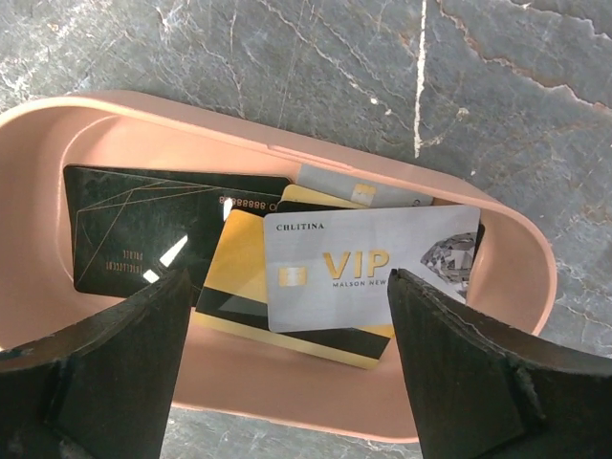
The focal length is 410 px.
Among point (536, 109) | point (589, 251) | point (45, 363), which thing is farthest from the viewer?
point (589, 251)

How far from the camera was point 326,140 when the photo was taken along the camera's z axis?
6.25 inches

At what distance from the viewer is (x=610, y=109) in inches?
6.39

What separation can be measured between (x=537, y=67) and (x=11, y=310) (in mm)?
208

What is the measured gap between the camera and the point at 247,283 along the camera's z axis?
16.7cm

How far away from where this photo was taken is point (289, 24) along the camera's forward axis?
0.143 m

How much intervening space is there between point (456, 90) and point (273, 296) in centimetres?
10.7

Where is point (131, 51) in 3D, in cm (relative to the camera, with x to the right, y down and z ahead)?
(-6.1, -6.2, 14.2)

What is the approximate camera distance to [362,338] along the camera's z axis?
0.182 m

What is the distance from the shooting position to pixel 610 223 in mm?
181

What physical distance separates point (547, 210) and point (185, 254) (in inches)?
5.98

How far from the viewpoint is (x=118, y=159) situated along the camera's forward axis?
151 millimetres

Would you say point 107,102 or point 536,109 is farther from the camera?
point 536,109

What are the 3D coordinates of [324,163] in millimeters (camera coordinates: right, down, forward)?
(5, -19, 121)

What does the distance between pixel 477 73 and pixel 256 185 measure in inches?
3.61

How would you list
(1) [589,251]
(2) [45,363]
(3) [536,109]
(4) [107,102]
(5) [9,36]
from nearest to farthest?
(2) [45,363]
(4) [107,102]
(5) [9,36]
(3) [536,109]
(1) [589,251]

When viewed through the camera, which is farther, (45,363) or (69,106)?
(69,106)

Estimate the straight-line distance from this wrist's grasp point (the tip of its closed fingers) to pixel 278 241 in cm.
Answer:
1.8

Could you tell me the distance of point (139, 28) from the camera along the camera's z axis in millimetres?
140

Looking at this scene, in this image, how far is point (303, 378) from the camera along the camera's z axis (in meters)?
0.175

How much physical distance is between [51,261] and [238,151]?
84 mm

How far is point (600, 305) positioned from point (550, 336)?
0.086ft

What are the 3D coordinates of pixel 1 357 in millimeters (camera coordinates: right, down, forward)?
(-55, 23, 72)

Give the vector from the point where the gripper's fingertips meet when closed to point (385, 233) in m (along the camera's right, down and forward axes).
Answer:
(0.037, -0.016, 0.014)

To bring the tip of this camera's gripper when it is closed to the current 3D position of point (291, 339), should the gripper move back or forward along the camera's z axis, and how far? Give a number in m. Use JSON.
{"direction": "forward", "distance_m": 0.030}

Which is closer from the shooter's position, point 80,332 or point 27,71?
point 80,332

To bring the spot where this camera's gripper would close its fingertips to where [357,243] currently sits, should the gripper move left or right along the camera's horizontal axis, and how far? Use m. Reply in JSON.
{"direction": "right", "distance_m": 0.026}
